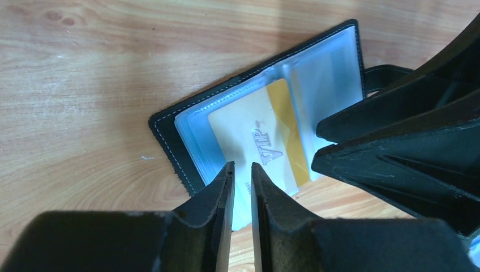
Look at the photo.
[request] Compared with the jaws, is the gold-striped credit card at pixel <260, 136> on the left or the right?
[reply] right
